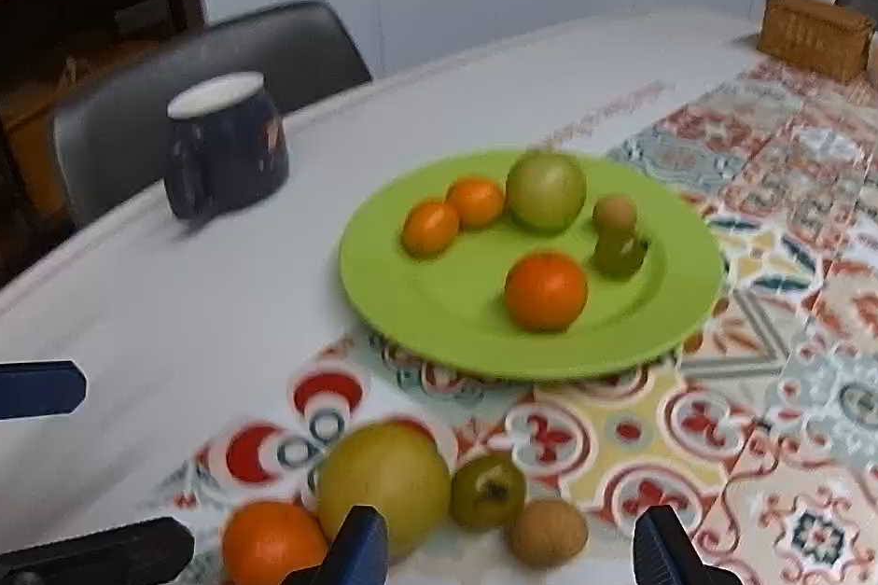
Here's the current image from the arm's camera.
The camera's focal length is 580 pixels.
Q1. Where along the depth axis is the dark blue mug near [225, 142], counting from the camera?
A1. That's 0.343 metres.

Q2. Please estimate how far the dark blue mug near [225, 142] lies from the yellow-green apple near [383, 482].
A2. Estimated: 0.293 metres.

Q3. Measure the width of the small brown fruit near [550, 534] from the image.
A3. 0.025 metres or so.

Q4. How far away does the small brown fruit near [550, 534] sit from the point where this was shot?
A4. It's 0.198 metres away.

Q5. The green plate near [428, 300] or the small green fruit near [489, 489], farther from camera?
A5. the green plate

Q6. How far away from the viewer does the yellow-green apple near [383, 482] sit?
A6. The yellow-green apple near [383, 482] sits about 0.188 metres away.

